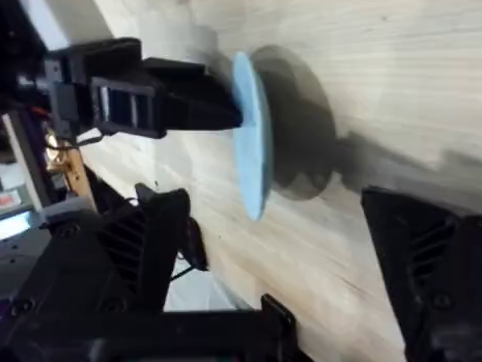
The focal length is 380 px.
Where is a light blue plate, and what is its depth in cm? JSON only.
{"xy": [258, 158], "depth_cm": 21.8}
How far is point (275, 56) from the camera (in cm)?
25.4
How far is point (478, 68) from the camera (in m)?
0.156
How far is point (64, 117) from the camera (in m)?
0.267
